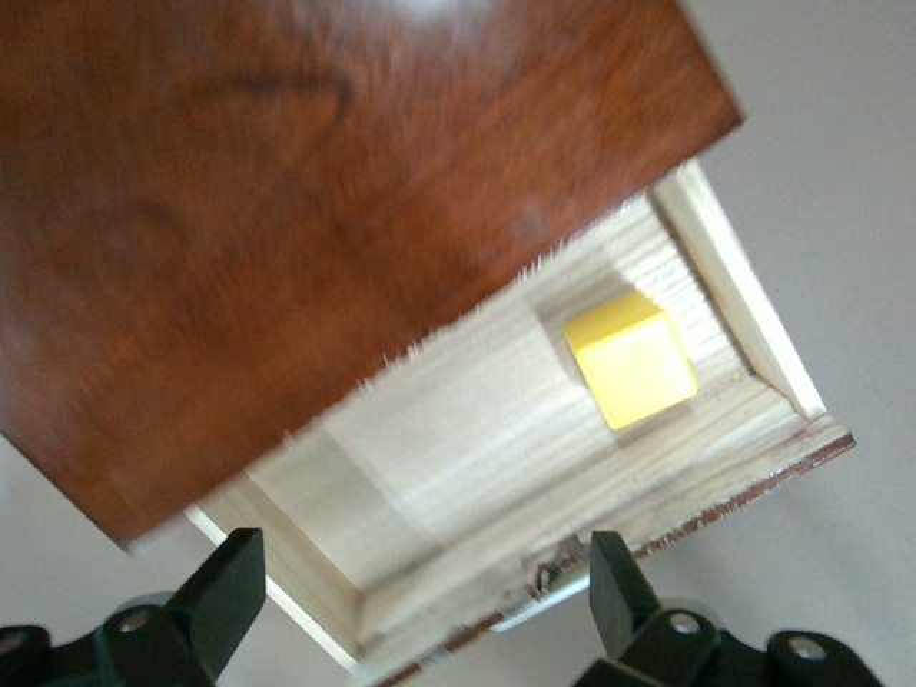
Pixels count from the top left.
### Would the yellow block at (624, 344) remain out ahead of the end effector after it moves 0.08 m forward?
yes

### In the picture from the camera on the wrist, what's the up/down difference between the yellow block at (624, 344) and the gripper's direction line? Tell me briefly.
0.055 m up in the tool frame.

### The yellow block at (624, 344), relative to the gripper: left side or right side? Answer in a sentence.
I'd say right.

